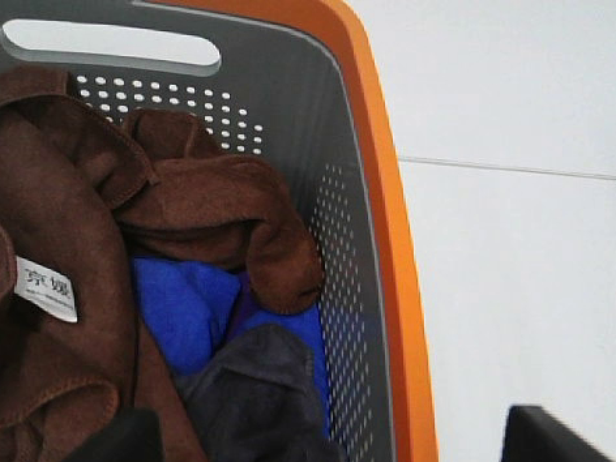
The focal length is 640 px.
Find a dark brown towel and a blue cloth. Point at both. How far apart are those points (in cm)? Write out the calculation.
Dark brown towel: at (29, 172), depth ≈ 34.3 cm
Blue cloth: at (185, 299), depth ≈ 36.2 cm
Offset in the image plane ≈ 10.3 cm
Depth offset = 36.2 - 34.3 = 1.9 cm
Distance = √(offset in the image plane² + depth offset²) = √(10.3² + 1.9²) = 10.5 cm
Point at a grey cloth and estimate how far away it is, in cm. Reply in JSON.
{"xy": [252, 403], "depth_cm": 33.7}
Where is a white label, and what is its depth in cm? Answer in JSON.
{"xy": [41, 286], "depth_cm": 29.4}
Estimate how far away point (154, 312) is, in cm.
34.9
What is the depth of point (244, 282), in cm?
40.8
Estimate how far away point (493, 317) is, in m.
0.479
